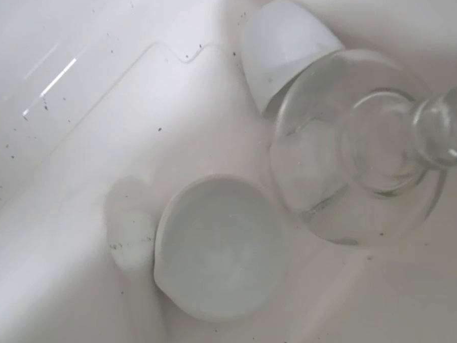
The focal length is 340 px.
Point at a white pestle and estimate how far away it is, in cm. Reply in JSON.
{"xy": [139, 274], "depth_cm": 16.1}
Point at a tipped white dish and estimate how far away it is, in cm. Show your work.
Position in the image: (283, 48)
Endpoints: (243, 74), (315, 16)
Size in pixels = √((315 - 243)² + (74 - 16)²) = 92 px
Real size ≈ 3.9 cm
Distance from the camera = focal length × real size / size in pixels = 340 × 3.9 / 92 = 14.4 cm
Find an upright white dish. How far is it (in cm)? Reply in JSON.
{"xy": [221, 248], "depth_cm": 15.8}
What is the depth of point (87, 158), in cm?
17.0
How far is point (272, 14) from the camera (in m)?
0.15
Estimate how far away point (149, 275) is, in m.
0.16
